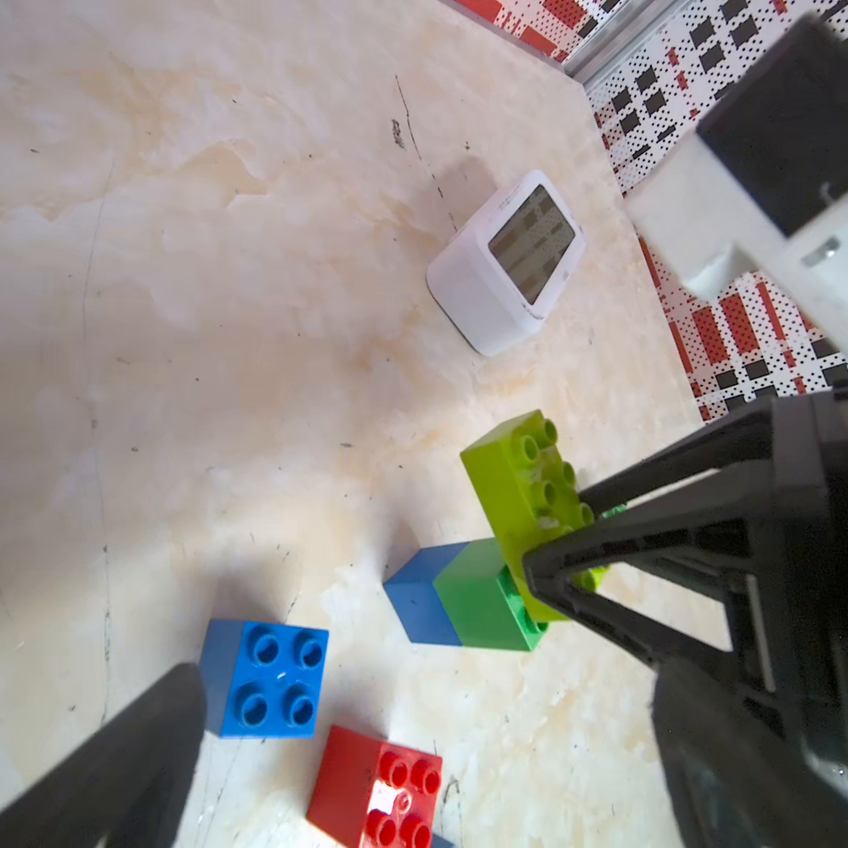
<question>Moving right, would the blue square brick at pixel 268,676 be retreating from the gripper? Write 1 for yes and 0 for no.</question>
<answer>0</answer>
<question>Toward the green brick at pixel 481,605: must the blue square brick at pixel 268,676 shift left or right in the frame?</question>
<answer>Right</answer>
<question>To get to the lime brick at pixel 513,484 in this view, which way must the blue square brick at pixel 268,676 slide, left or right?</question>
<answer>Right</answer>
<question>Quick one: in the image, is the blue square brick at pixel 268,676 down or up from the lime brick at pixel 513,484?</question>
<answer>Down</answer>
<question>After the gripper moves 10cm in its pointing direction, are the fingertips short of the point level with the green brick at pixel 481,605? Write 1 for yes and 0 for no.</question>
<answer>0</answer>
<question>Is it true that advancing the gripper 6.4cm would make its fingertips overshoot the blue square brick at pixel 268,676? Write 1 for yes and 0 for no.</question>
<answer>1</answer>
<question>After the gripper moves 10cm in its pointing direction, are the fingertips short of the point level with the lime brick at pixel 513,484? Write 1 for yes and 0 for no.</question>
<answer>0</answer>
